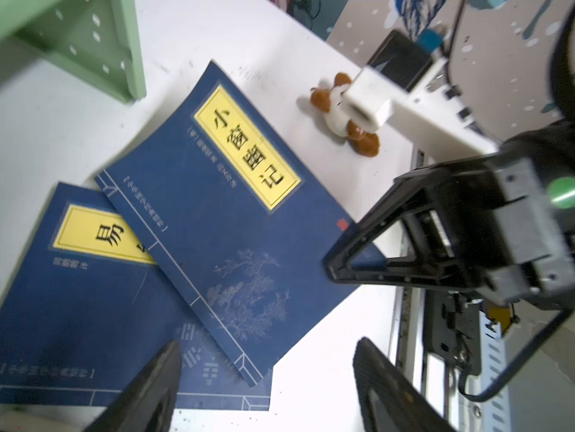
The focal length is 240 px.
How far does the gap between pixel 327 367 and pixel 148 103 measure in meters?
0.290

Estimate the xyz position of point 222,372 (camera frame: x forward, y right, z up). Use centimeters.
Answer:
(17.8, -4.9, -10.8)

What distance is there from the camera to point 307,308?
6.92 inches

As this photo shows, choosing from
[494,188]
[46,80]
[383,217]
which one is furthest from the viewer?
[46,80]

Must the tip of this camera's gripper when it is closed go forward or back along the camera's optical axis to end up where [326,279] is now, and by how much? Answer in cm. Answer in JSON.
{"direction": "forward", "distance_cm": 8.0}

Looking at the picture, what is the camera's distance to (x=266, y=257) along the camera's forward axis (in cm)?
17.8

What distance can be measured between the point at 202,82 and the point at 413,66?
14.0 cm

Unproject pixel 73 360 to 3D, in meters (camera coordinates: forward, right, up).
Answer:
(0.144, -0.136, -0.086)

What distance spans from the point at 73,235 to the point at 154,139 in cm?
8.6

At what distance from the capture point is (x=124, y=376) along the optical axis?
153 millimetres

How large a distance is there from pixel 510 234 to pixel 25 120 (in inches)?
13.14

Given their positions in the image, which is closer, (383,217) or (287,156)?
(383,217)

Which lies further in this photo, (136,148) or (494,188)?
(136,148)

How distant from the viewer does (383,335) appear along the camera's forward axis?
0.848 ft

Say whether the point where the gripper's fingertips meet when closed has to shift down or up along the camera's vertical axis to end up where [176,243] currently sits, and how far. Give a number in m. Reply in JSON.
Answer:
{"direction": "up", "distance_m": 0.030}

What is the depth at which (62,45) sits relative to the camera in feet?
0.633

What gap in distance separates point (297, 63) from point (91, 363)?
1.239ft

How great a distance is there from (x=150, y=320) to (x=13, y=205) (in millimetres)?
129

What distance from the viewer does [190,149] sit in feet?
0.586

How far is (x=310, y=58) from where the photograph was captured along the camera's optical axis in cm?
35.9

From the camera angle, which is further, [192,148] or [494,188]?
[192,148]

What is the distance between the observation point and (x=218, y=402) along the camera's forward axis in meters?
0.173

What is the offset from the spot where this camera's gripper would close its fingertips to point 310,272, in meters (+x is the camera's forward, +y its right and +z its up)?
(0.081, 0.025, 0.012)

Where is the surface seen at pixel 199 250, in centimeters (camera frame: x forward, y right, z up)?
(17.8, -6.6, -2.4)

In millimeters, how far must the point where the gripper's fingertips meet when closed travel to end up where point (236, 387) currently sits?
114

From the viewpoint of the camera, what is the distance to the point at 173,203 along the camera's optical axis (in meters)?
0.178

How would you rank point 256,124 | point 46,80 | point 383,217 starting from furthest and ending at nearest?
point 46,80
point 256,124
point 383,217
